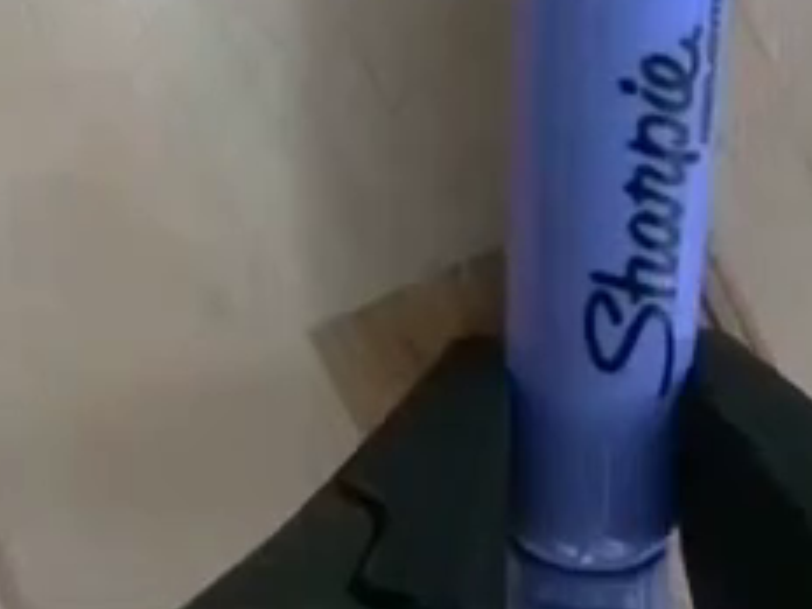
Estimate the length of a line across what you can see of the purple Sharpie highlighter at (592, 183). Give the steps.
Actual size ≈ 1.4 cm
Edges: (513, 181), (709, 186)
Size in the image = √((709 - 513)² + (186 - 181)²) = 196 px
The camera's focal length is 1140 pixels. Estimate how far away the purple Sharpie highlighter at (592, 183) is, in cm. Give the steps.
Distance = focal length · actual size / size in the image = 1140 · 1.4 / 196 = 8.1 cm
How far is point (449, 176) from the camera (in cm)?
9.4
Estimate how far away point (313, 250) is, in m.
0.10
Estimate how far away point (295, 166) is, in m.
0.09
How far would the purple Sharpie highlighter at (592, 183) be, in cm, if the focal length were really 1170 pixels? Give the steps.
Distance = focal length · actual size / size in the image = 1170 · 1.4 / 196 = 8.4 cm
